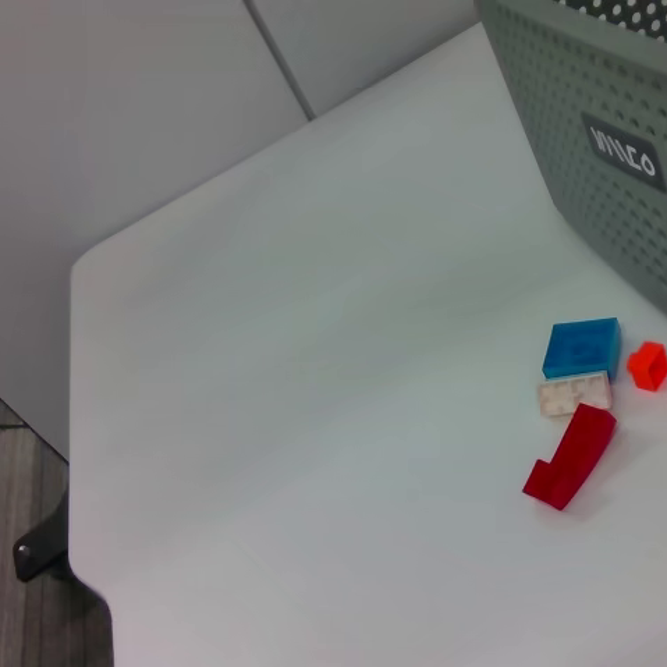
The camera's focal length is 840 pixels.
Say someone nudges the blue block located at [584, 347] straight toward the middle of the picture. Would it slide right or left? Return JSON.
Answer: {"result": "left"}
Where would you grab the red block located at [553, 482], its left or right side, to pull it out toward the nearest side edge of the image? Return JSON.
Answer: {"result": "right"}
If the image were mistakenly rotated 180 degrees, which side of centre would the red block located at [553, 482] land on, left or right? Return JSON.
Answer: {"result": "left"}
